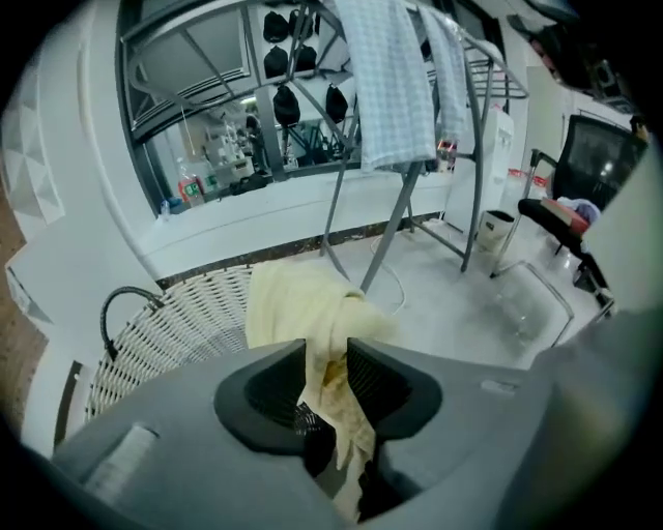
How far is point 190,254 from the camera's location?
0.76 metres

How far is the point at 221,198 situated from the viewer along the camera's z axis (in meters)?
0.87

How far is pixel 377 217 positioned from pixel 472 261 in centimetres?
64.1

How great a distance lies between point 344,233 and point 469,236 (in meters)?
0.67

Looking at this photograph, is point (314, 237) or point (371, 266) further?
point (314, 237)

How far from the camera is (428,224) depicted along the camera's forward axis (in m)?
1.04

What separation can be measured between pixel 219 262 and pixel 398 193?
117.2cm

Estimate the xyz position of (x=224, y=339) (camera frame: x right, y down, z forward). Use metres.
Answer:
(-0.227, 0.173, 0.287)

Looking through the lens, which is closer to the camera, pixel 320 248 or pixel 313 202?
pixel 313 202

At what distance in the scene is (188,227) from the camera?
27.66 inches

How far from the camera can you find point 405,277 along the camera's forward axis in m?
0.71

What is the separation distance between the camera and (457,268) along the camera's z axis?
70.4 centimetres

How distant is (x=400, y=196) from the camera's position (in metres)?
0.34

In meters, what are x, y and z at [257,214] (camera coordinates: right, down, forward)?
(-0.365, -0.239, 0.758)

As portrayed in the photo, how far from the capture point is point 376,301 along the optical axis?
2.071 ft

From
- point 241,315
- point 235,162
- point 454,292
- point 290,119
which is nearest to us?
point 241,315

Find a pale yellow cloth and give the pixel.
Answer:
[301,305]

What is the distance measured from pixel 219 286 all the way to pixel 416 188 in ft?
3.67
